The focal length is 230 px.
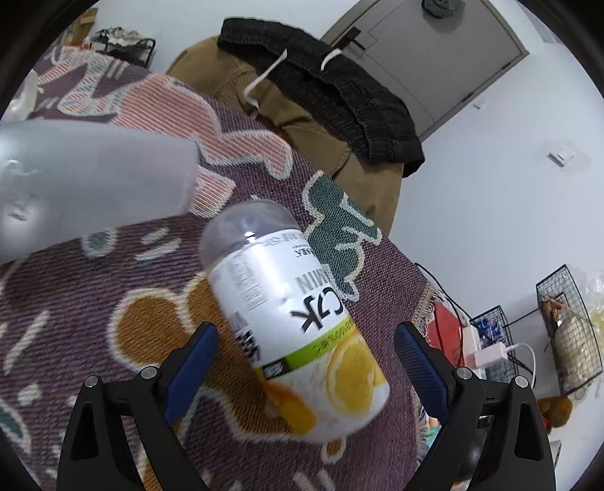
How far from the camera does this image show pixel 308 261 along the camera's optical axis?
4.45 inches

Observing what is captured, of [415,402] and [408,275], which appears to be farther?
[408,275]

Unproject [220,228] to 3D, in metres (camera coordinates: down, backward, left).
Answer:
(-0.016, -0.112, 0.043)

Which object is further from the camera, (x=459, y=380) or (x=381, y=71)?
(x=381, y=71)

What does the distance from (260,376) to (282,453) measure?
0.063 m

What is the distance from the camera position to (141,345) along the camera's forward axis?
0.311 feet

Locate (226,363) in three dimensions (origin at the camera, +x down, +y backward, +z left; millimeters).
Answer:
(60, -120, 46)

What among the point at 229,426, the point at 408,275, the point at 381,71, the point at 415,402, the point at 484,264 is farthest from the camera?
the point at 381,71

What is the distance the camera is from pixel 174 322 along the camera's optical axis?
11.3 cm

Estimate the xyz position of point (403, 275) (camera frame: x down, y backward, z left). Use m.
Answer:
(0.019, -0.259, -0.117)

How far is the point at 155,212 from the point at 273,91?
13.78 inches

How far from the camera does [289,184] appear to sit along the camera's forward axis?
0.701ft

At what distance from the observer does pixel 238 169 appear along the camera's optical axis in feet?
0.659

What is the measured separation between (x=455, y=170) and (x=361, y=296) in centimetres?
101.1

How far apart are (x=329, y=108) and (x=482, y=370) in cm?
53.9

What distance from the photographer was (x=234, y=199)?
0.186 m

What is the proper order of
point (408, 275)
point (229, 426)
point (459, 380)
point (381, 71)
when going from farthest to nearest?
point (381, 71), point (408, 275), point (229, 426), point (459, 380)

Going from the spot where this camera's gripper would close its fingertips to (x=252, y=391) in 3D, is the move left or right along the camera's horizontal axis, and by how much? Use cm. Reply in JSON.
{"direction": "left", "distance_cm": 3.3}

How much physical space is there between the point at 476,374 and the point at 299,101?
1.877ft

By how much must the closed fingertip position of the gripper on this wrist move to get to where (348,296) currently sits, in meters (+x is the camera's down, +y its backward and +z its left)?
(-0.002, -0.081, -0.039)

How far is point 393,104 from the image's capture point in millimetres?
321

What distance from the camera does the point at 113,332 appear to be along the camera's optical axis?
3.44 inches

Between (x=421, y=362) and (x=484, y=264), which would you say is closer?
(x=421, y=362)

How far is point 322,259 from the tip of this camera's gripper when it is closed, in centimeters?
9.7

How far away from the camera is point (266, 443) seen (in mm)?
105

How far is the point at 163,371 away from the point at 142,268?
2.92 inches

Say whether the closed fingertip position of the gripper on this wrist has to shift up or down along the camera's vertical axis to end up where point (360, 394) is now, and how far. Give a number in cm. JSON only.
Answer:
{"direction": "down", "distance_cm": 2.5}
